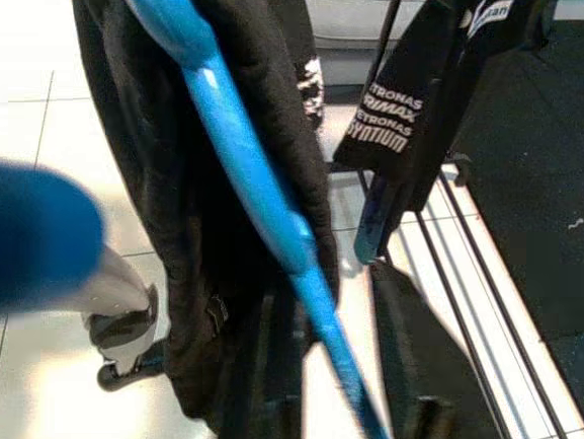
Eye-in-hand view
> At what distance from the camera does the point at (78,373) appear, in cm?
About 72.0 centimetres.
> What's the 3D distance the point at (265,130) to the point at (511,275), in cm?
About 107.0 centimetres.
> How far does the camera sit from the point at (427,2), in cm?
About 44.6 centimetres.
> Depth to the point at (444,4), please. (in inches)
About 17.3 inches.
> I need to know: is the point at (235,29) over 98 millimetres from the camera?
No.
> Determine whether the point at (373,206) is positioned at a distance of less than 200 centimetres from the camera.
Yes.
